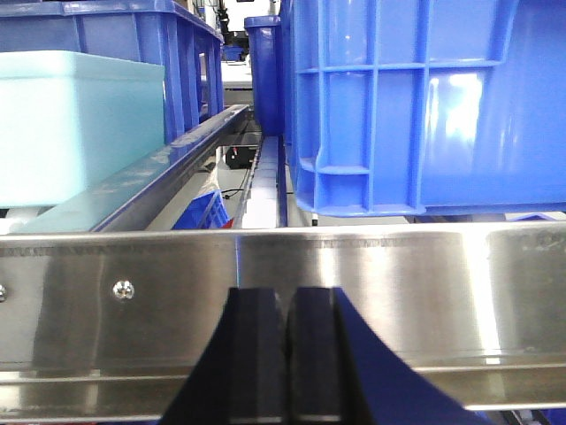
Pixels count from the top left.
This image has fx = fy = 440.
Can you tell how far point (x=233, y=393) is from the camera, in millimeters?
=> 73 mm
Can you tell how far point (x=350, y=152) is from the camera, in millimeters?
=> 256 mm
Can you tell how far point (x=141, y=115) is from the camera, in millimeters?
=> 430 mm
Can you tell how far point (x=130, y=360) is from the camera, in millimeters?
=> 198 mm
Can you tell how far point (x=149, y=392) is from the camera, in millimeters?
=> 194 mm
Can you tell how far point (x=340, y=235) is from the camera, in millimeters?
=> 185 mm
